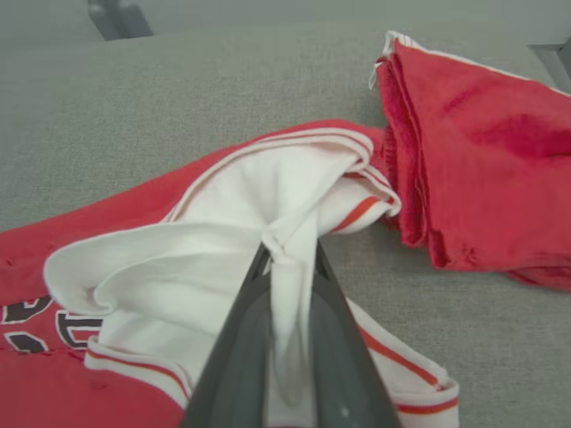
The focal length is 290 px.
1. What's the distance from my viewpoint to the spot at (479,261)? No need to be exact. Don't use digits.
Fifteen centimetres.
2. Camera-wise, the spot at (281,54) or the spot at (566,280), which is closer?
The spot at (566,280).
3. Tell me if the spot at (292,101) is beyond 20 centimetres from the camera. (Y/N)
Y.
4. What is the Euclidean distance between the spot at (566,280) and the spot at (76,397)? No need to be exact. Don't use digits.
Twenty-seven centimetres.
5. Identify the one closer to the camera: the spot at (125,154) or the spot at (76,397).
The spot at (76,397).
6. dist the spot at (479,261) to the spot at (292,101)? No need to be exact. Don't use digits.
Eighteen centimetres.
7. Please report the distance between the lens and the spot at (567,409). No need to be exact. Don't use digits.
Sixteen centimetres.
